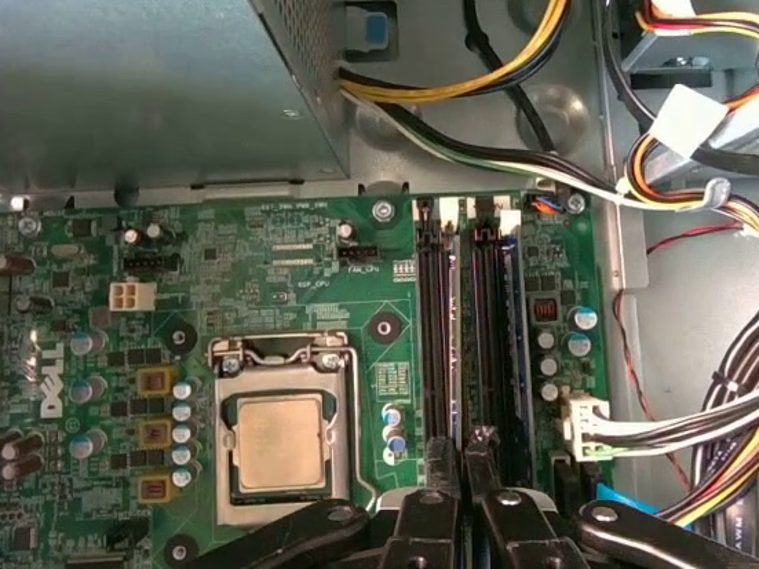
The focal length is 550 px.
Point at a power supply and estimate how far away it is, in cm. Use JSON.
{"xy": [139, 46], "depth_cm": 10.1}
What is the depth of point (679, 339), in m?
0.218
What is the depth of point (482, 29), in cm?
22.6
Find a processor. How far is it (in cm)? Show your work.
Location: (278, 442)
Edges: (275, 397), (282, 489)
Apparent size = sqrt((282 - 275)**2 + (489 - 397)**2) = 92 px
Physical size ~ 3.2 cm
Distance from the camera = focal length * physical size / apparent size = 550 * 3.2 / 92 = 19.1 cm
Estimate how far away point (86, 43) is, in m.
0.099
